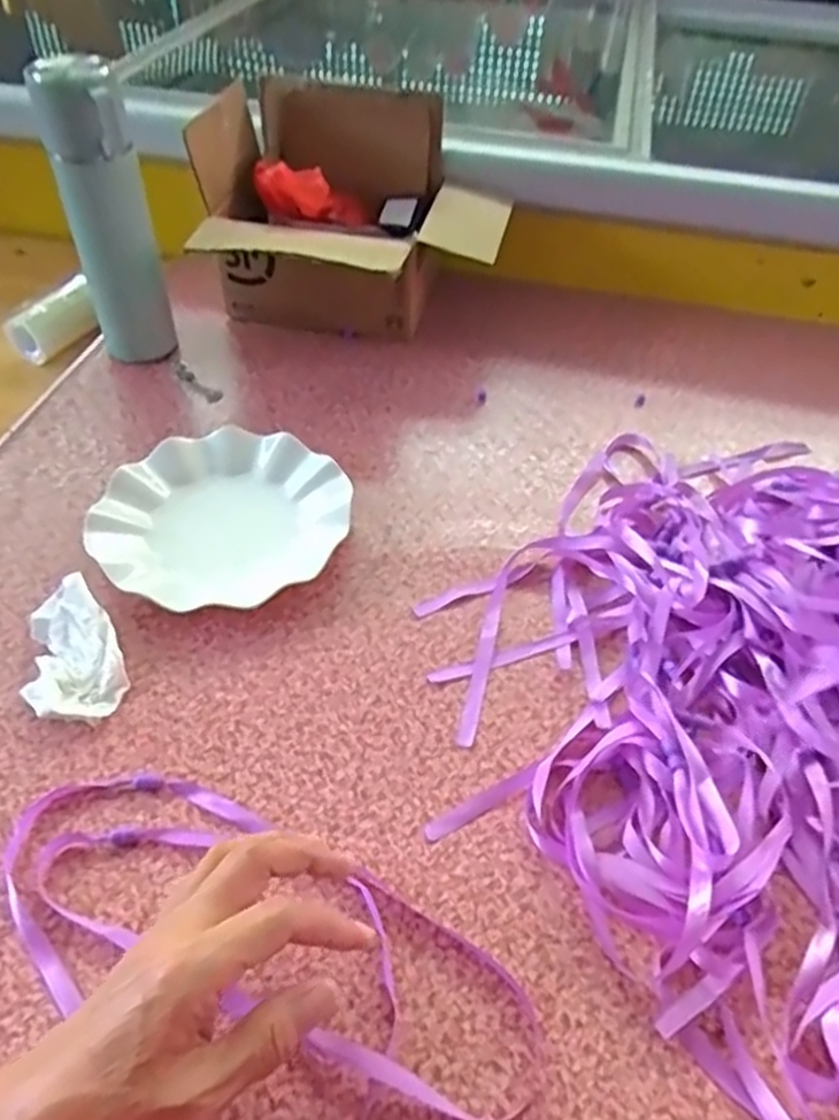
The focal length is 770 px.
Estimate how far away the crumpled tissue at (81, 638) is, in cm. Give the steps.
Edge pixels: (75, 572), (74, 719)
Actual span ≈ 9.5 cm
Apparent span = √((75 − 74)² + (719 − 572)²) = 147 px
Depth = focal length × actual span / apparent span = 770 × 9.5 / 147 = 49.8 cm
